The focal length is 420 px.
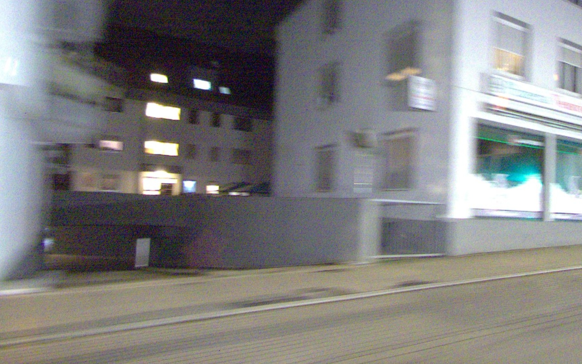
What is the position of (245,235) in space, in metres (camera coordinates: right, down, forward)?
(-1.64, 1.93, 15.76)

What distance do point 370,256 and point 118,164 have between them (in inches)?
1075

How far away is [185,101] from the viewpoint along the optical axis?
3442 cm

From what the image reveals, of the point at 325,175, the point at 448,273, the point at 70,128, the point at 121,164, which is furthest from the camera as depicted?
the point at 121,164

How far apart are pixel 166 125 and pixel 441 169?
2710 centimetres

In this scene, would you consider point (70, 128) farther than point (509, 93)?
No

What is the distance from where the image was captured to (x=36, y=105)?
28.3 feet

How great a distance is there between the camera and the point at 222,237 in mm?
18443

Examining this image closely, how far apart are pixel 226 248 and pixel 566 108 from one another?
13.3 m

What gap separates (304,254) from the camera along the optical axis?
11469mm

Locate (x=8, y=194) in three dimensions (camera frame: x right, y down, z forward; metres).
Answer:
(-5.71, 0.25, 9.04)

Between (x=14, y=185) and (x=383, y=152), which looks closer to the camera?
(x=14, y=185)

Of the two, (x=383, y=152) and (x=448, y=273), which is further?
(x=383, y=152)

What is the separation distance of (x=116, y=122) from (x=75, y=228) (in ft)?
26.8

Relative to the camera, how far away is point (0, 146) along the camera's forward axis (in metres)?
7.76

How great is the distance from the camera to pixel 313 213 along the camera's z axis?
11121 mm

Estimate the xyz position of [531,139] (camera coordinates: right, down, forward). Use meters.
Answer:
(7.16, -1.21, 11.92)

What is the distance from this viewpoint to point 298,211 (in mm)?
11944

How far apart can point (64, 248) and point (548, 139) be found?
28.3 meters

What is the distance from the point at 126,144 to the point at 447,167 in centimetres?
2752

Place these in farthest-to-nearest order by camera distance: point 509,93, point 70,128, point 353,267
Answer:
point 509,93 > point 70,128 > point 353,267

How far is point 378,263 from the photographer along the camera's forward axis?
29.1 ft

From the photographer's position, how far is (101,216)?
2433 centimetres
